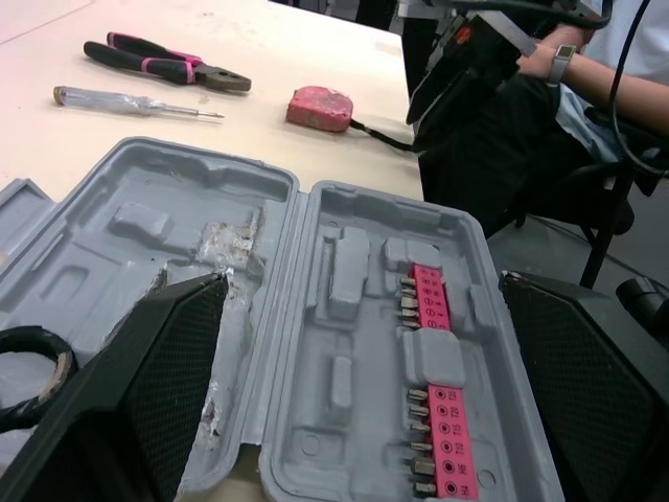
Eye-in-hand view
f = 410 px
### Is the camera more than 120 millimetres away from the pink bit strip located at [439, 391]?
yes

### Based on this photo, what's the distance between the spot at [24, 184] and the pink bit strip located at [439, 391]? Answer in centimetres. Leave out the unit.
22

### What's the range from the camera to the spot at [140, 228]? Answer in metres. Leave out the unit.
0.22

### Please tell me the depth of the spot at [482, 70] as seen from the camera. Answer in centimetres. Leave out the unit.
31

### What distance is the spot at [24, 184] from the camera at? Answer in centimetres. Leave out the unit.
20

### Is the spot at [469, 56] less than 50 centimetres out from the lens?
yes

